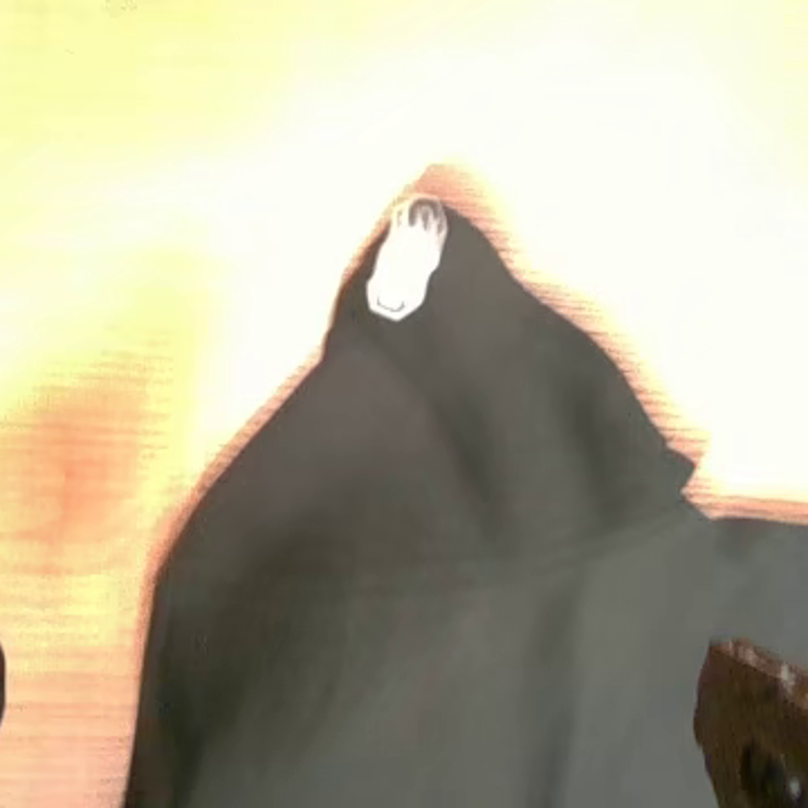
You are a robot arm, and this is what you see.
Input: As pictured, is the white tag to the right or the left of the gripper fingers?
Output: right
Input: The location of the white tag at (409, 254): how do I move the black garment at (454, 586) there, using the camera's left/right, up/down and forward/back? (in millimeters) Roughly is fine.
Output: left 16 millimeters / up 118 millimeters / forward 1 millimeter
